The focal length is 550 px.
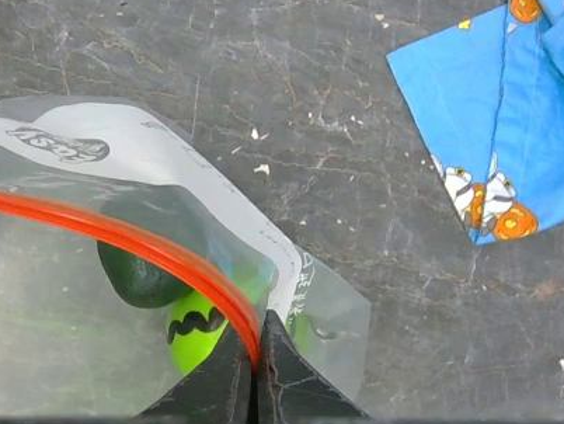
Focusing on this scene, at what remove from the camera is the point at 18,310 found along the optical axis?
34.2 centimetres

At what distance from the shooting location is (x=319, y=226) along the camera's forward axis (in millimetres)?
386

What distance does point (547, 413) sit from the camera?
40.2cm

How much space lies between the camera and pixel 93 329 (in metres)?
0.349

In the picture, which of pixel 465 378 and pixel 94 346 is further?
pixel 465 378

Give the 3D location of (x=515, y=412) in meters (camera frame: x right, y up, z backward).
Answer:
(0.172, -0.147, -0.397)

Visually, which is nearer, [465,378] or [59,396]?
[59,396]

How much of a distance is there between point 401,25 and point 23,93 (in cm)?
27.0

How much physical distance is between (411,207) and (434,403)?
14.2 cm

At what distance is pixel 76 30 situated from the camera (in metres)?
0.371

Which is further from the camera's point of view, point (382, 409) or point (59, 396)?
point (382, 409)

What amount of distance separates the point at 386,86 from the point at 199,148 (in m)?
0.143

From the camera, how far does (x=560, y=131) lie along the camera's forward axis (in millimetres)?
421

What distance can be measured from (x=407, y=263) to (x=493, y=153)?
104 mm

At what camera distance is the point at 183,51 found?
0.383 m

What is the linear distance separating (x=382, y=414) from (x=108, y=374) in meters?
0.191

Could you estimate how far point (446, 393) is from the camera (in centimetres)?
38.9

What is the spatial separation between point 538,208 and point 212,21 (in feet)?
0.877

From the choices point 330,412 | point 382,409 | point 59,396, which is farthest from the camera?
point 382,409

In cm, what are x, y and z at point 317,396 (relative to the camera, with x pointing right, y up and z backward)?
(0.6, -3.0, -8.6)

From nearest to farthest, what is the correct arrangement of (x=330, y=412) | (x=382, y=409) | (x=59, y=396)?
(x=330, y=412) → (x=59, y=396) → (x=382, y=409)

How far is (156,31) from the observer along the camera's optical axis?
38.1 centimetres

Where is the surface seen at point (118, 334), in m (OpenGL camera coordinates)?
(-0.108, -0.081, -0.352)
